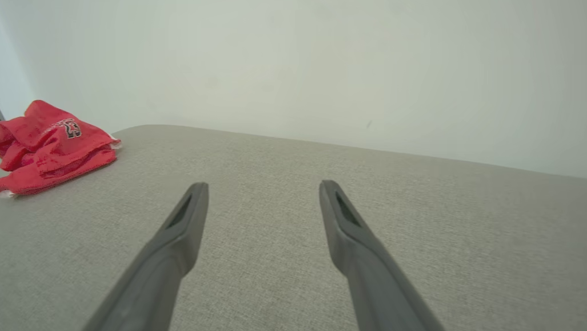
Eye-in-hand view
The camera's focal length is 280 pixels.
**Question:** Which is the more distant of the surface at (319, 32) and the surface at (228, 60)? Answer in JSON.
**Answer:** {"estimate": "surface at (228, 60)"}

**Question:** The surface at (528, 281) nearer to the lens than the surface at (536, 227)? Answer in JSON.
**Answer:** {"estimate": true}

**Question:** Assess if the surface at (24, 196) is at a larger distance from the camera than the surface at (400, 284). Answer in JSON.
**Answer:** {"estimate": true}

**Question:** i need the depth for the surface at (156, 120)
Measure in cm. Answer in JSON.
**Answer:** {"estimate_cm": 78.1}

